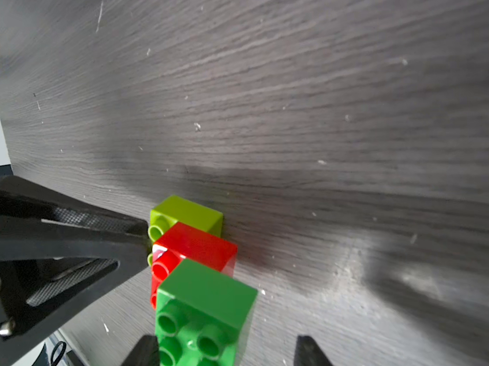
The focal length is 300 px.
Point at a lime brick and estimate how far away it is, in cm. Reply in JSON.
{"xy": [176, 210], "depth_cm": 14.7}
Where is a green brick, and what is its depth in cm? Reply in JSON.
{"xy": [202, 322], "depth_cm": 9.5}
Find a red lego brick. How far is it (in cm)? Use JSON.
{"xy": [184, 243], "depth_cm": 12.8}
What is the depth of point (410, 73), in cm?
8.4
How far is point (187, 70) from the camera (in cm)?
14.9
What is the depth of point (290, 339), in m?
0.139
